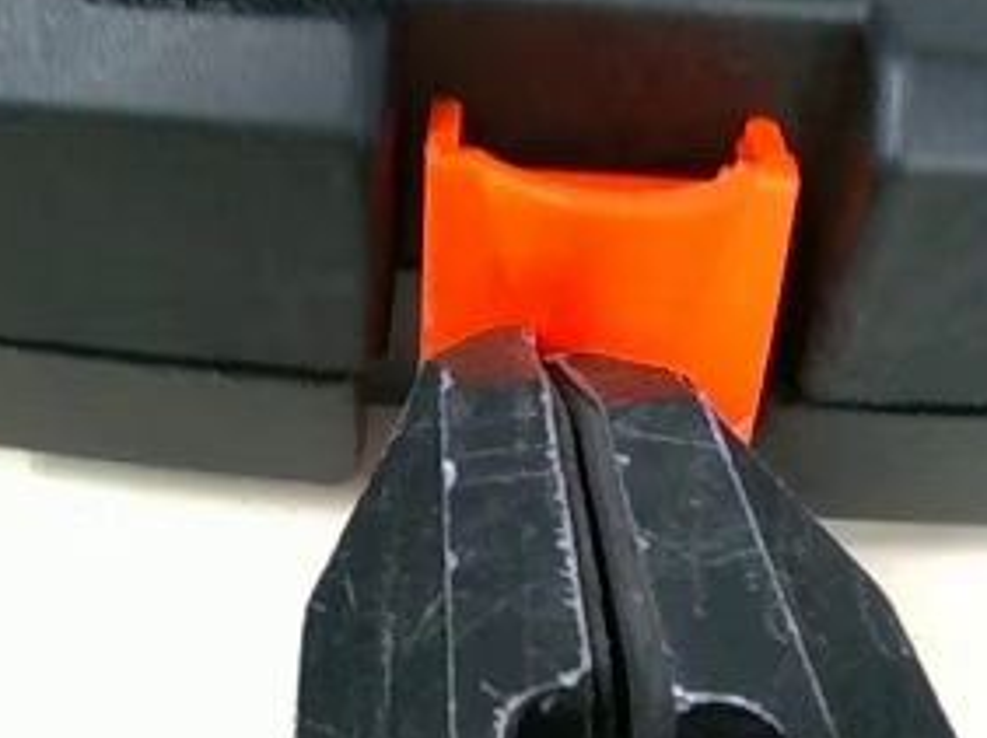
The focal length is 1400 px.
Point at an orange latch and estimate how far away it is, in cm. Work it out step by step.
Position in the image: (603, 253)
Edges: (420, 259), (787, 279)
Span in the image = sqrt((787 - 420)**2 + (279 - 259)**2) = 368 px
Actual span ~ 2.7 cm
Depth = focal length * actual span / span in the image = 1400 * 2.7 / 368 = 10.3 cm
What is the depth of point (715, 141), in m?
0.11
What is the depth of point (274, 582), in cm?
13.8
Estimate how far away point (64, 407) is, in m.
0.13
